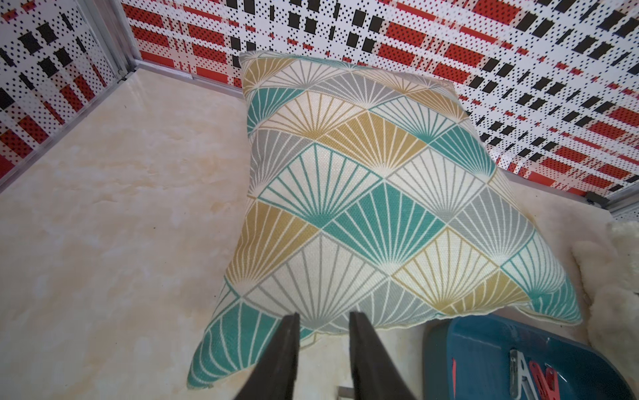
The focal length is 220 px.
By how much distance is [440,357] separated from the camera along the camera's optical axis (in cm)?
25.3

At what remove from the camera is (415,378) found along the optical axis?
0.280 metres

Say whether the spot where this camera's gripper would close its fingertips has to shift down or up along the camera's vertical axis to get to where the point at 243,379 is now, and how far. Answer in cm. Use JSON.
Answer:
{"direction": "down", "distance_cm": 13.4}

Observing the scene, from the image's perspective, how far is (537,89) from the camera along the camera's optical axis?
439mm

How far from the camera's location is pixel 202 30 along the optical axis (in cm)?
43.2

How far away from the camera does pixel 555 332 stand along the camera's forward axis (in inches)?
14.04

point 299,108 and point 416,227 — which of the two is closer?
point 416,227

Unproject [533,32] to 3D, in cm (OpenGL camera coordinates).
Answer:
(34.9, 25.5, -36.9)

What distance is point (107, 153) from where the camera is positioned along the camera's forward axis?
0.340 meters

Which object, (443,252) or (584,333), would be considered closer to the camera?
(443,252)

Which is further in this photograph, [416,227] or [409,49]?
[409,49]

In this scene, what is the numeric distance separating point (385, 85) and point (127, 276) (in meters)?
0.386

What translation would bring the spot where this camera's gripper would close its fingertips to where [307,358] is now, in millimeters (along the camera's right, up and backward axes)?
(-18, -127, -170)

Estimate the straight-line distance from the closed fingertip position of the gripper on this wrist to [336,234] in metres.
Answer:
0.098

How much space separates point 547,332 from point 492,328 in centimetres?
6.4

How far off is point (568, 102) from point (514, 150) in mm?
130

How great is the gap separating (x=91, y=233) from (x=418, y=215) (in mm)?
388

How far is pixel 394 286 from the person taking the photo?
0.199m

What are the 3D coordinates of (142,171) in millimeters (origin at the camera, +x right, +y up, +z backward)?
(-271, 36, -338)

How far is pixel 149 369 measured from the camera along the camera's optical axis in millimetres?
232

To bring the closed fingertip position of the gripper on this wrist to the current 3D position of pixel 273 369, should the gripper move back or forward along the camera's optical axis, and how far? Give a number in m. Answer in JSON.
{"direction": "back", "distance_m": 0.032}

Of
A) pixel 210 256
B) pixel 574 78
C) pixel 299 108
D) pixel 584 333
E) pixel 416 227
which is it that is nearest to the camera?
pixel 416 227

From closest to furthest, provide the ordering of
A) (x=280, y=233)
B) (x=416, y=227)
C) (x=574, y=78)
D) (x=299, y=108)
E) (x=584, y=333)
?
(x=280, y=233) < (x=416, y=227) < (x=299, y=108) < (x=584, y=333) < (x=574, y=78)

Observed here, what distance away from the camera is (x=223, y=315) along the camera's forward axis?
6.83 inches

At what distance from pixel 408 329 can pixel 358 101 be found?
0.935 ft

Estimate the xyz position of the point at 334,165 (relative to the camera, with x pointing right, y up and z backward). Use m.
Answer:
(0.012, 0.028, -0.208)

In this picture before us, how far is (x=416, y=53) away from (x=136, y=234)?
52.7 cm
